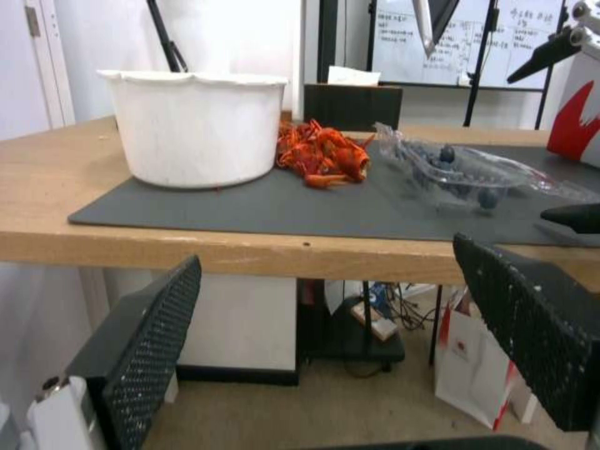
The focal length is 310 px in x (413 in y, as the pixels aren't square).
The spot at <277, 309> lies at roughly 42in from the camera.
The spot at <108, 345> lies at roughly 3in from the camera.
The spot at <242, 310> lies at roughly 42in from the camera.
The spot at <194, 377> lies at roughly 46in from the camera.
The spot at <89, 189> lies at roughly 13in from the camera.
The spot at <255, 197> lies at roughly 13in from the camera.
